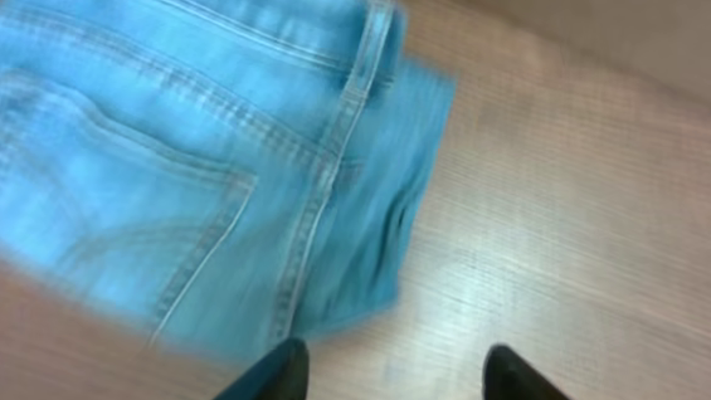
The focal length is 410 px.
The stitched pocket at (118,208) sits 265 mm from the camera.
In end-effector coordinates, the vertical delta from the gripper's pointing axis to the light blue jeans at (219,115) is 12 mm up.
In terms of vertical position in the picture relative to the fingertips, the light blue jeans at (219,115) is further up.
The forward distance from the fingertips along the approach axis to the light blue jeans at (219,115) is 206 mm.
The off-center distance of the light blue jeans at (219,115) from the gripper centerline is 121 mm left.
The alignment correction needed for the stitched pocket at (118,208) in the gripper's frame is 183 mm left and 41 mm down.
